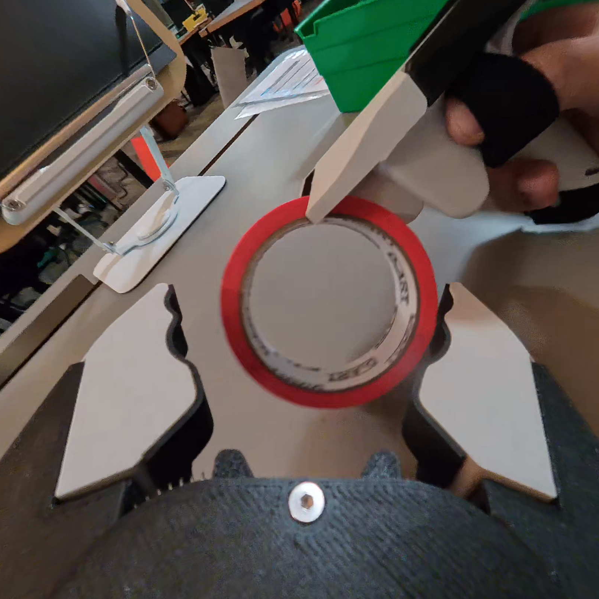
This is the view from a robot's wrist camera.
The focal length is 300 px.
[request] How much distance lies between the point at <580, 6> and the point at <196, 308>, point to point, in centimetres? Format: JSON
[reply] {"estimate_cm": 31.3}
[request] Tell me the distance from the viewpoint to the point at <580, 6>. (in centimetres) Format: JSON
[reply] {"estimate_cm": 10.7}
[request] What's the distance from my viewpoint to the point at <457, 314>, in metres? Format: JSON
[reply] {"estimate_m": 0.098}
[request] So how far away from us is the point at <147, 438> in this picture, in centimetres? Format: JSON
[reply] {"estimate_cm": 6.5}
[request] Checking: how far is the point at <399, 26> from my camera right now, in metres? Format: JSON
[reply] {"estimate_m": 0.263}
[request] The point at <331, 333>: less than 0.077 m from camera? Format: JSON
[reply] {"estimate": false}
